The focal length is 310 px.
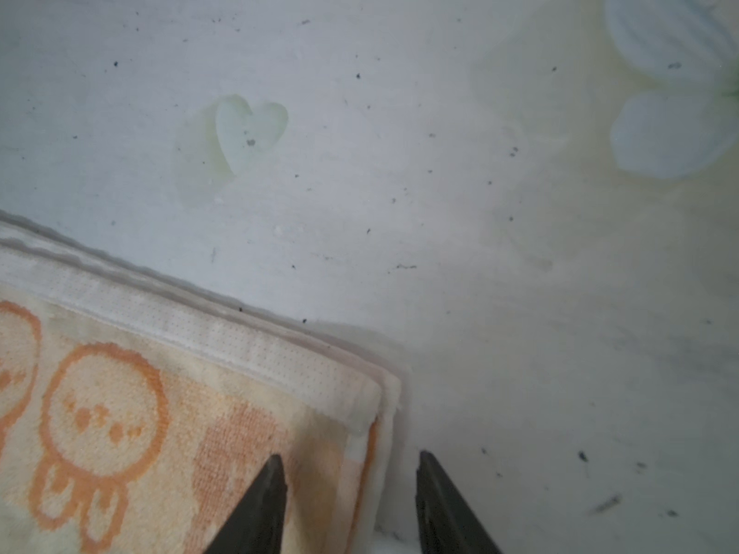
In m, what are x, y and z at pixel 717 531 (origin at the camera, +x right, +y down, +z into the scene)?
(0.106, 0.072, 0.097)

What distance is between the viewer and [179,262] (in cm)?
12.3

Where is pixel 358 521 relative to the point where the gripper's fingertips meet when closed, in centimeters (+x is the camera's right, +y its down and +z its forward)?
(0.3, 2.3, 1.0)

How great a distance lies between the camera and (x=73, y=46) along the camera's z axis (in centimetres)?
14.8

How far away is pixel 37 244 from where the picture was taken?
0.417ft

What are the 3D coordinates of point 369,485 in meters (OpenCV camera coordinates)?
(0.000, 0.067, 0.103)

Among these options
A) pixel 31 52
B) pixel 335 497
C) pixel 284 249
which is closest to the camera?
pixel 335 497

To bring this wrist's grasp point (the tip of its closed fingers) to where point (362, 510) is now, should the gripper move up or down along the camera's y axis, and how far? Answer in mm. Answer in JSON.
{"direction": "down", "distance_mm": 19}

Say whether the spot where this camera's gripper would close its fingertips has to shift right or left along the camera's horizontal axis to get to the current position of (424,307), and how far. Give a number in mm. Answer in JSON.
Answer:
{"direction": "right", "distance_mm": 27}

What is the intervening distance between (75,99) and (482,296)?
0.655 ft

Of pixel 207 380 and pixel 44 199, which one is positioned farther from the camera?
pixel 44 199

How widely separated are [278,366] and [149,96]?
0.426 ft

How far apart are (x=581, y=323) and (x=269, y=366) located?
0.365 ft

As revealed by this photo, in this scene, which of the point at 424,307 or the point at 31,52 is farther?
the point at 31,52

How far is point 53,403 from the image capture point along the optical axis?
11.2 cm

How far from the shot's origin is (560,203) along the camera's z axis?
119mm

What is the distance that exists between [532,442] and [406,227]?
0.082m

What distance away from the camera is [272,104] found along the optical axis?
0.134 m

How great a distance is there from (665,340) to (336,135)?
0.136m

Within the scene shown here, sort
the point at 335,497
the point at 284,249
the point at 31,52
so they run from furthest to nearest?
the point at 31,52
the point at 284,249
the point at 335,497

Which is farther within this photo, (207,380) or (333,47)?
(333,47)

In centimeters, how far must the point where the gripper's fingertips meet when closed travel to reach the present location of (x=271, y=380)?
4.0

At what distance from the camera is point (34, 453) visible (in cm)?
11.0

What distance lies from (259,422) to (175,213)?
0.087 m

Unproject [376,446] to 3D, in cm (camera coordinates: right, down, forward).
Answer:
(0.2, 5.5, 10.6)

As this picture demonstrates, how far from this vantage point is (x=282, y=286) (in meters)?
0.119

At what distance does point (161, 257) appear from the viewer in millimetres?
123
